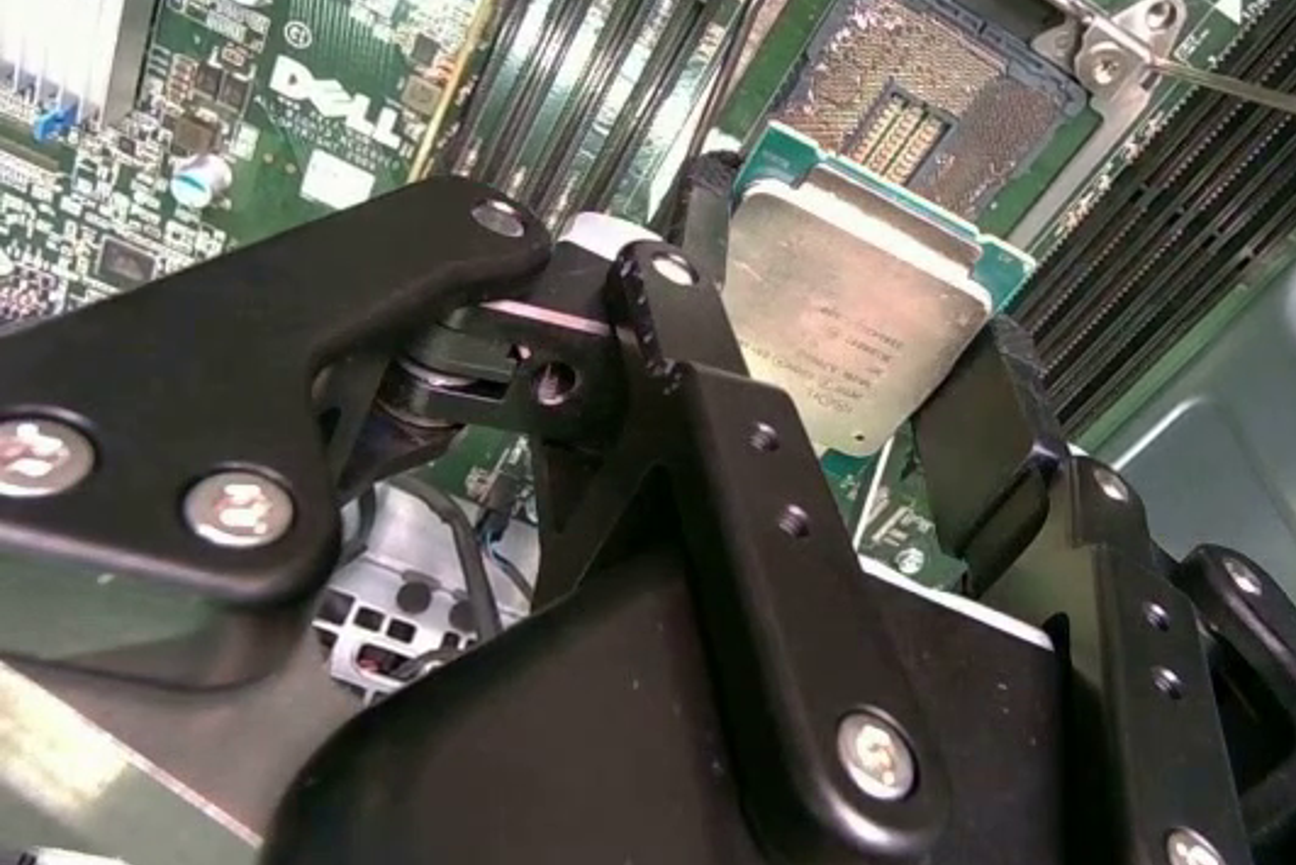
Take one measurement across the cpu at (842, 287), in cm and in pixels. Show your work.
Actual size ≈ 4.5 cm
Edges: (734, 194), (943, 375)
Size in the image = sqrt((943 - 734)^2 + (375 - 194)^2) = 276 px
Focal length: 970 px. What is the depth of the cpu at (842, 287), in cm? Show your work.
Distance = focal length * actual size / size in the image = 970 * 4.5 / 276 = 15.8 cm
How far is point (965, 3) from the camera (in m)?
0.177
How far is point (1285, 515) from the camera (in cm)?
18.6
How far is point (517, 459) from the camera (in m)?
0.247
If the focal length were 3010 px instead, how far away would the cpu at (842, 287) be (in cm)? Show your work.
Distance = focal length * actual size / size in the image = 3010 * 4.5 / 276 = 49.1 cm
